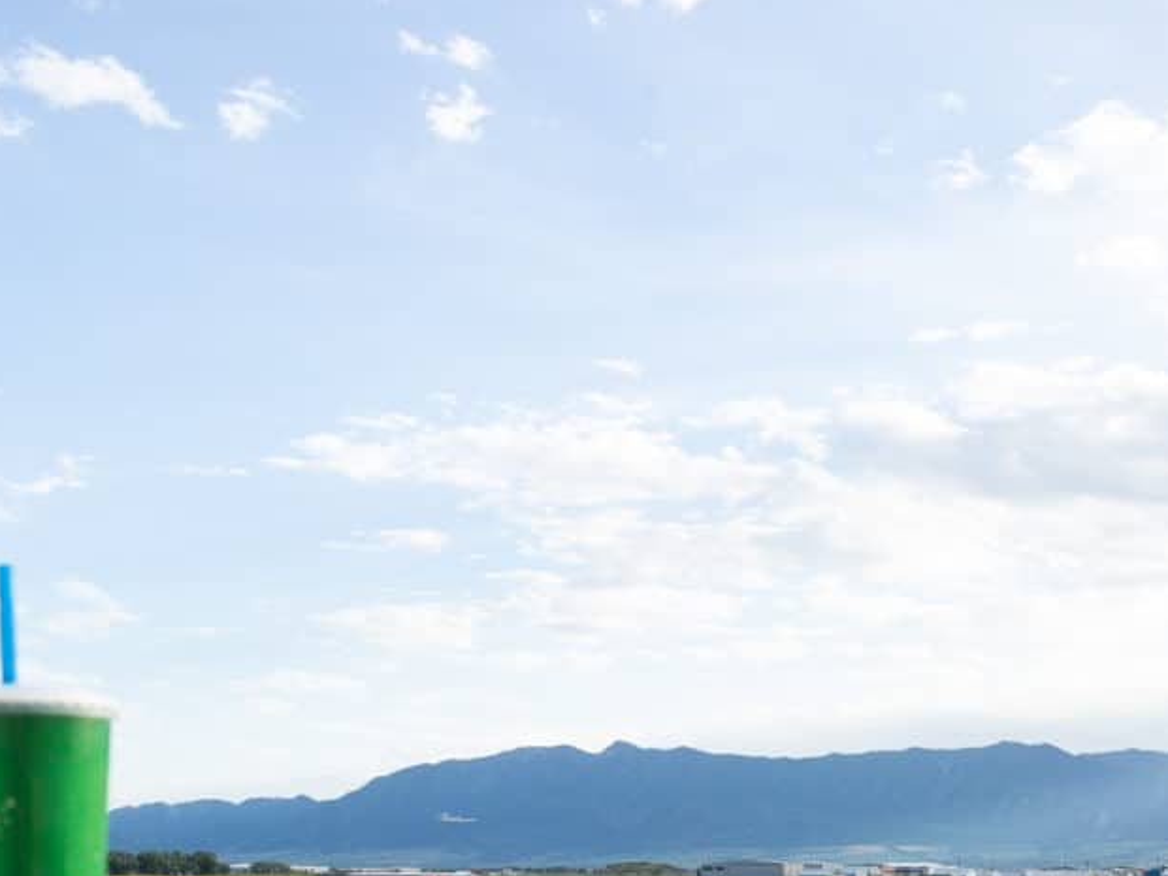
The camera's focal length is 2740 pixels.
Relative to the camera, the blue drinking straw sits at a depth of 45.5 inches.
